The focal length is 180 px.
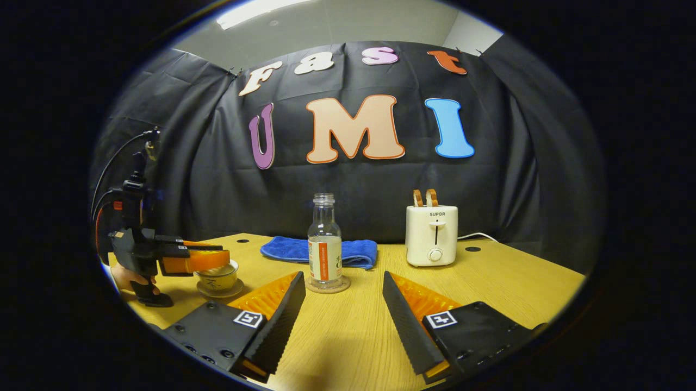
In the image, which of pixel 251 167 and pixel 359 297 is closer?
pixel 359 297

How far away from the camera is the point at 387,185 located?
1.923 ft

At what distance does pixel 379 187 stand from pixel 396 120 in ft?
0.956

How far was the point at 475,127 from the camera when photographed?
0.480m

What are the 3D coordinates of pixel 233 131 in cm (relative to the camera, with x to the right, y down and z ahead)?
(-66.0, -44.4, 74.8)

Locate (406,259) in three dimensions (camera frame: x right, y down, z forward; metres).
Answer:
(0.156, 0.185, 0.432)

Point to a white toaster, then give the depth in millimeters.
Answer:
[432,234], 342 millimeters

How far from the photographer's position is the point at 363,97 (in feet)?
1.902

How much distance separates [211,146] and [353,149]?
0.923 m

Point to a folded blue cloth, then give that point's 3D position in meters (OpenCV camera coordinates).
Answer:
(291, 250), at (-0.171, 0.165, 0.468)

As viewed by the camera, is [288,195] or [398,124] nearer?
[398,124]

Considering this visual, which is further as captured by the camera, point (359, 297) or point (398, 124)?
point (398, 124)

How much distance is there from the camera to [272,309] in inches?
3.06

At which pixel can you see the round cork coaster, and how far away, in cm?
(333, 290), 27.1 cm

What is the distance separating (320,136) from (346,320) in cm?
65.8

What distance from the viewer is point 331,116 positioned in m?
0.614

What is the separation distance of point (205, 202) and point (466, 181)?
135.8 cm

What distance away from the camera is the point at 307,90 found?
0.635 m

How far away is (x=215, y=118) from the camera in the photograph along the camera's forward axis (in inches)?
30.13

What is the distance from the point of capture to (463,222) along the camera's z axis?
0.528 m

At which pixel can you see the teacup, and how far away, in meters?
(217, 278), 0.186 meters
